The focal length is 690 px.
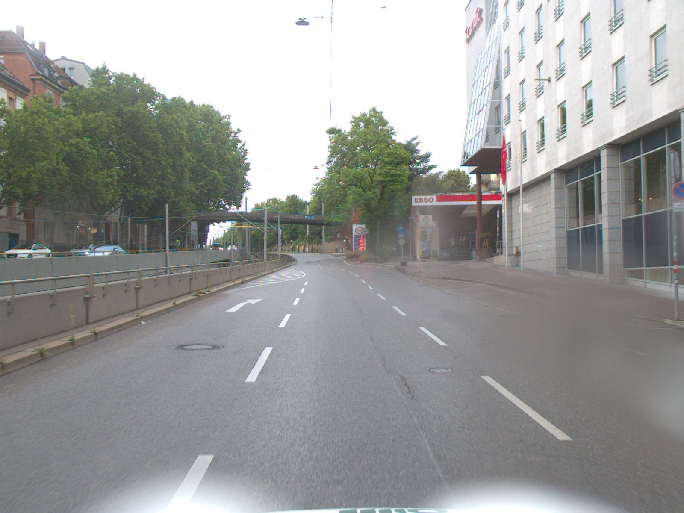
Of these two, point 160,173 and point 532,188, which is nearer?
point 532,188

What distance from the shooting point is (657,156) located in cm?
2810

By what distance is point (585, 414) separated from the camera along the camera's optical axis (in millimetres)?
6838

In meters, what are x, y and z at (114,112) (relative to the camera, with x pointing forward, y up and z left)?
(74.36, 14.69, 24.36)

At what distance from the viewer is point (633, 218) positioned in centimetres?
2712

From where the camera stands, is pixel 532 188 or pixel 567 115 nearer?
pixel 567 115

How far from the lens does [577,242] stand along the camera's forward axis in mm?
33840

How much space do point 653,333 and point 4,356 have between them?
37.2 ft

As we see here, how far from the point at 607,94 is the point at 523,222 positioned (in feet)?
46.8

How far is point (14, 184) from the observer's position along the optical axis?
6110 centimetres

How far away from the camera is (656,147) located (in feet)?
81.2

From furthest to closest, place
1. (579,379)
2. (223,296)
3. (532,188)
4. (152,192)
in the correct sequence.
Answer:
(152,192)
(532,188)
(223,296)
(579,379)

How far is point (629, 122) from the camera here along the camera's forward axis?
83.7 feet

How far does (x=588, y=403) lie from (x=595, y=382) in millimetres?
1332

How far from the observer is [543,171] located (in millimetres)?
35644

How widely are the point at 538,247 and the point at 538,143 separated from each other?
5595 millimetres

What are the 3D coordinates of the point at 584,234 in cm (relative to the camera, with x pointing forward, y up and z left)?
(3178, 94, -1124)

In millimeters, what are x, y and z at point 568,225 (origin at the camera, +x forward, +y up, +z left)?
(33824, 1458, -11185)

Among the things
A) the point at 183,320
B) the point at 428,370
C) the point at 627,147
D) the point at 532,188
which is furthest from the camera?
the point at 532,188

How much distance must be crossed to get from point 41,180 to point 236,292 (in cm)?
3841

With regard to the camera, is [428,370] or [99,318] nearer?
[428,370]

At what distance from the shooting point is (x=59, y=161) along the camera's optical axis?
196 ft

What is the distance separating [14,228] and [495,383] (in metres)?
70.5
